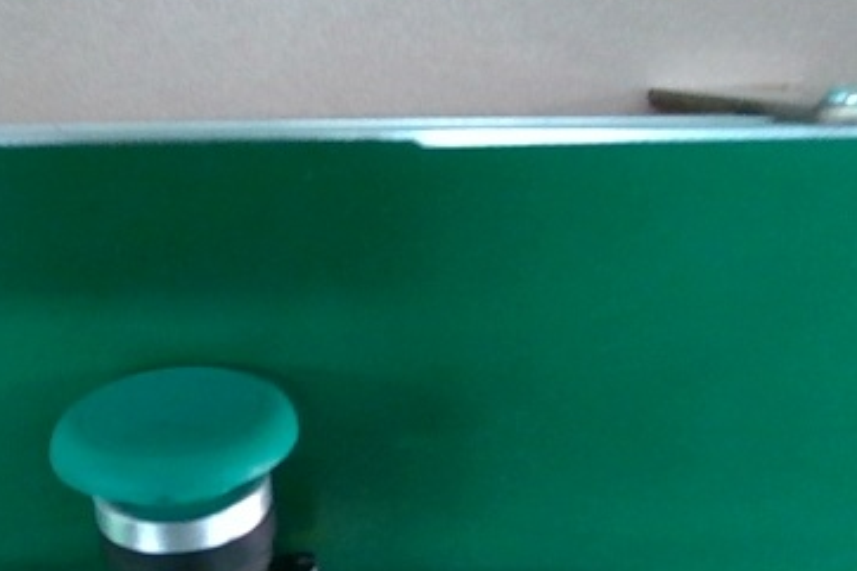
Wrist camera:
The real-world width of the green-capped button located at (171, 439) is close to 3.8 centimetres.
